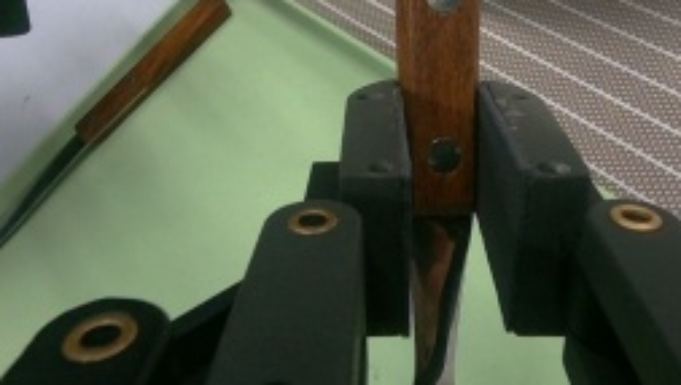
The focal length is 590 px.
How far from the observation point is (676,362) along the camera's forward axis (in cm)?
4.9

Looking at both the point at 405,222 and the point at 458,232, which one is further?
the point at 458,232

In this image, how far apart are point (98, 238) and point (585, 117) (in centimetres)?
21.7

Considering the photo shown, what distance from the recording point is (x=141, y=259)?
26.2 cm

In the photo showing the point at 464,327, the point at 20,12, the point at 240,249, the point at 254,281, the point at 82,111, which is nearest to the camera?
the point at 254,281

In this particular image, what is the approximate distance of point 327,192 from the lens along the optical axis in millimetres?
87

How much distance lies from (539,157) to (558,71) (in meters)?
0.15

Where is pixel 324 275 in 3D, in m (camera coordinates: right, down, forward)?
(-0.001, 0.009, 0.064)

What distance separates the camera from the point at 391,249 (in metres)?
0.08

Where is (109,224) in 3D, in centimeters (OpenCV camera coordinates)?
(-10.4, 1.4, 28.0)

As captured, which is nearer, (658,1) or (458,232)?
(458,232)

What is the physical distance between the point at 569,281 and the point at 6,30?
14.9 cm

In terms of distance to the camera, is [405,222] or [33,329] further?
[33,329]

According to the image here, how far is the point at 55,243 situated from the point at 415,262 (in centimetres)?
24.1

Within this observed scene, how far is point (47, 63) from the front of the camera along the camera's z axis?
1.194 ft

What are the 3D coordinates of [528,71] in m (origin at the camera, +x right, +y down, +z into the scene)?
(0.073, -0.047, 0.217)

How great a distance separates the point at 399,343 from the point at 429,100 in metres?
0.13

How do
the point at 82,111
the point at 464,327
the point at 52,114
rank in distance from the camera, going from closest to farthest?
the point at 464,327
the point at 82,111
the point at 52,114

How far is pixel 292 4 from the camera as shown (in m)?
0.27

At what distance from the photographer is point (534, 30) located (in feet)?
0.73

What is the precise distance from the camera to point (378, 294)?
0.254 ft

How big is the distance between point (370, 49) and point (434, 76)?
0.506 ft

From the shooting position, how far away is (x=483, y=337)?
185 mm
